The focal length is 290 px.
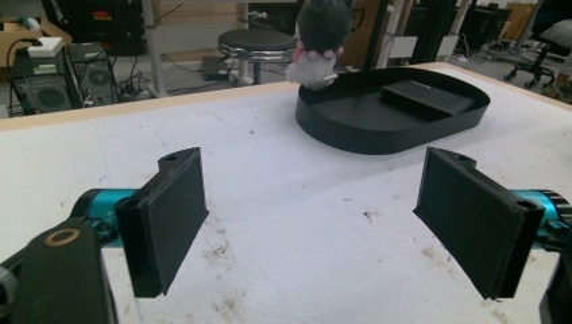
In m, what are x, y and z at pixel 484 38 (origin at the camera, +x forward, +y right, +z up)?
(3.772, 2.582, 1.607)

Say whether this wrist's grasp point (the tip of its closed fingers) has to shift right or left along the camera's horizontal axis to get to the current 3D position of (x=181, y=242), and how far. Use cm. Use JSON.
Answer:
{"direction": "left", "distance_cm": 4.0}

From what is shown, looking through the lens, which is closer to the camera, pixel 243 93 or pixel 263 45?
pixel 243 93

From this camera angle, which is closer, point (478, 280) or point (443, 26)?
point (478, 280)

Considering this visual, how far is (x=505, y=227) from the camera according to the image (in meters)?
0.07

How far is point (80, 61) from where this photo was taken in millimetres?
1293

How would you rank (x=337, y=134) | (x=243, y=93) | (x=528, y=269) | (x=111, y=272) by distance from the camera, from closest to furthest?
1. (x=111, y=272)
2. (x=528, y=269)
3. (x=337, y=134)
4. (x=243, y=93)

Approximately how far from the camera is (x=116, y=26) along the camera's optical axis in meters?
2.13

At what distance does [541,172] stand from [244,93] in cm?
36.6

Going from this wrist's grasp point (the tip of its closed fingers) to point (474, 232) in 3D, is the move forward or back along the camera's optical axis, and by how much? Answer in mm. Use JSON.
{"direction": "back", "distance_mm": 34}

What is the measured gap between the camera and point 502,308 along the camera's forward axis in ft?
0.59

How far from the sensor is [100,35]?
212.1 cm

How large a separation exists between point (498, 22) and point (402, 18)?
2.45m

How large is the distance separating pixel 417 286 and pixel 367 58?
331mm

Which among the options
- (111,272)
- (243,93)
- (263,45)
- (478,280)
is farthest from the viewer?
(263,45)

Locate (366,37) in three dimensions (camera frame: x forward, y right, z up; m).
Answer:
(2.532, 0.694, 1.085)

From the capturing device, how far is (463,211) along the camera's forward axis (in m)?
0.08

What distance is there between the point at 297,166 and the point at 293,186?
0.03 metres

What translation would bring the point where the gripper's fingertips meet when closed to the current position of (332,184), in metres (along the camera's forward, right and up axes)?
(0.152, 0.032, -0.013)

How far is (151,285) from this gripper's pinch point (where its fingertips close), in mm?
64

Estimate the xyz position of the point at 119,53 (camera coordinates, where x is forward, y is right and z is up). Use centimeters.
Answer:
(225.8, -129.5, 84.5)

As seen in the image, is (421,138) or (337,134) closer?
(337,134)

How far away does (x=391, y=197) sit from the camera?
0.26 m

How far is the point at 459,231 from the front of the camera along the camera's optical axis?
0.09m

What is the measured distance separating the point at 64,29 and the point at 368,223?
102.29 inches

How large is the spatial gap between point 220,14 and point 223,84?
463mm

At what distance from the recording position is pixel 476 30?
3.64 metres
